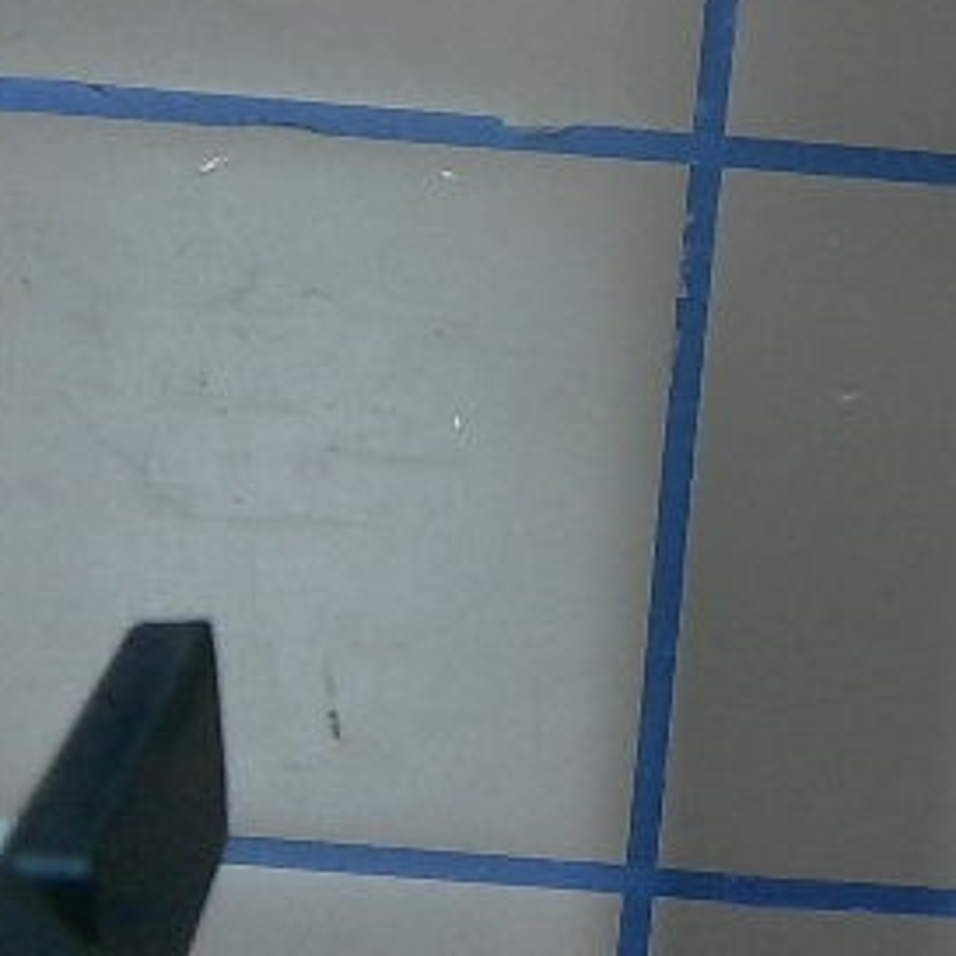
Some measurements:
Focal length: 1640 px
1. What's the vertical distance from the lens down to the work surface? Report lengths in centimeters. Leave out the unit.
50.7
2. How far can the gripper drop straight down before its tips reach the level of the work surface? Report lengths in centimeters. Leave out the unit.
35.3
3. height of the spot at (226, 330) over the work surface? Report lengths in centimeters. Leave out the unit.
0.0
